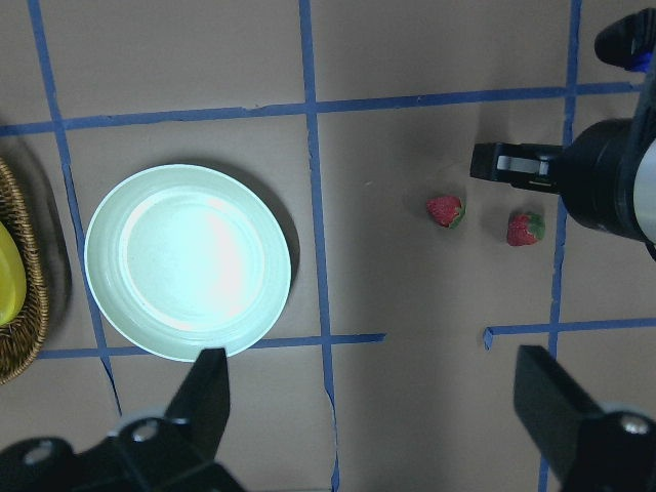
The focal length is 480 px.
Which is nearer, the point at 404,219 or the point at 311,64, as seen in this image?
the point at 311,64

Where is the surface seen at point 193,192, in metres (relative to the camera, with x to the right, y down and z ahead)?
(-0.136, -0.049, 0.455)

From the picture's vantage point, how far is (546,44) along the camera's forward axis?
0.427 m

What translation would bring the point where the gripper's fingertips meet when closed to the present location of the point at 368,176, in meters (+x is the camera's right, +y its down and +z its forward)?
(0.019, -0.103, 0.300)

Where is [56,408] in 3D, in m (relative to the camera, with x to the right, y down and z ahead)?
(-0.311, 0.183, 0.530)

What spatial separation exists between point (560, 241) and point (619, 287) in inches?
3.30

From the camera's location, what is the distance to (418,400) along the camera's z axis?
20.71 inches

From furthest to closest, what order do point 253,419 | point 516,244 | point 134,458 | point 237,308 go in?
point 253,419, point 237,308, point 516,244, point 134,458

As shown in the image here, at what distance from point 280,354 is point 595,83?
1.324 ft

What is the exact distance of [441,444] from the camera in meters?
0.542

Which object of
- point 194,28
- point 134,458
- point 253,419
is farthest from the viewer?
point 253,419

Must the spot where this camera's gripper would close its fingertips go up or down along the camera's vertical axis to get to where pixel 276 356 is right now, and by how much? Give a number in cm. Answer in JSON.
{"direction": "down", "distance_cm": 8.1}

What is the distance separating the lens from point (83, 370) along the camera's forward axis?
51.7 cm

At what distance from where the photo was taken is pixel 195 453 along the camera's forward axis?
0.290ft

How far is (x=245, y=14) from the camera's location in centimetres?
42.1

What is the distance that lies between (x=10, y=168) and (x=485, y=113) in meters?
0.453

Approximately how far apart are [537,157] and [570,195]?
3.7 centimetres

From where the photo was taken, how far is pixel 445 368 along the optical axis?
516 mm

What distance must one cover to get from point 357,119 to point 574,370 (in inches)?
13.93

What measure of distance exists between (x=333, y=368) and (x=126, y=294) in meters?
0.226

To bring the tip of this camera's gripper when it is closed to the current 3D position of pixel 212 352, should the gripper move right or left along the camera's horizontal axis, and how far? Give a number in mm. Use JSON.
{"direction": "left", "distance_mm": 48}

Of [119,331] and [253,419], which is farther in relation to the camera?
[253,419]

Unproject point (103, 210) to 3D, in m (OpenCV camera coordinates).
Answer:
(-0.218, -0.031, 0.447)

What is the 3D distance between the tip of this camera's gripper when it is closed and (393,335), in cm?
35.4

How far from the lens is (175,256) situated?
18.72 inches

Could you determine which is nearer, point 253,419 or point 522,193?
point 522,193

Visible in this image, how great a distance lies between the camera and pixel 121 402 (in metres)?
0.528
